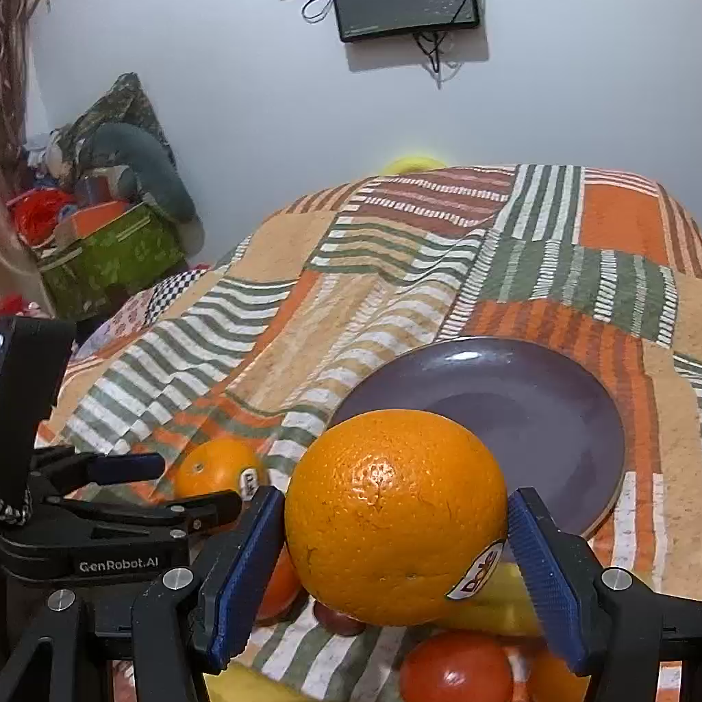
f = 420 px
large orange position in the image: (395, 516)
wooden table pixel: not in this picture
pixel of the purple plate: (570, 417)
